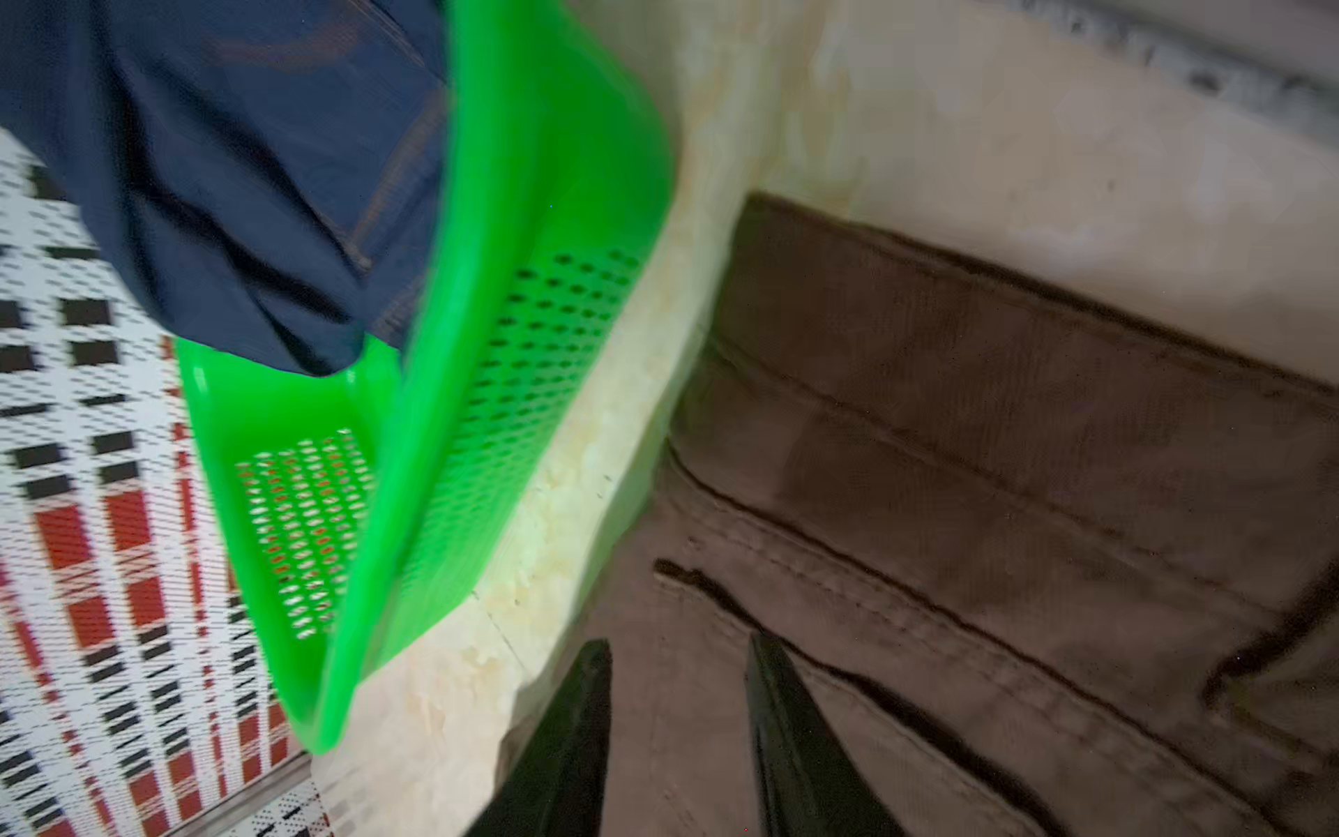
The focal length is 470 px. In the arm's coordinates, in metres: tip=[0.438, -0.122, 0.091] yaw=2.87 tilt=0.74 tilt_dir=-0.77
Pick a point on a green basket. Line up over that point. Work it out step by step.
Green basket: pixel (443, 448)
Going straight down, the gripper lands at: (813, 559)
Offset right in the picture: about -0.068 m
Offset up in the picture: about 0.037 m
Picture right, in the arm's axes = (cos(yaw), sin(yaw)) = (cos(2.87), sin(2.87)) = (-0.963, 0.268)
Picture up, in the arm's axes = (-sin(yaw), cos(yaw)) = (-0.268, -0.963)
Move = offset right * picture right + offset up * picture up = -0.068 * (-0.963, 0.268) + 0.037 * (-0.268, -0.963) = (0.056, -0.054) m
Target = tip + move = (0.438, -0.122) + (0.056, -0.054) = (0.494, -0.176) m
Length of the move = sqrt(0.056^2 + (-0.054)^2) = 0.078 m
Lined up before the move (within 0.02 m)? 0.078 >= 0.02, so no
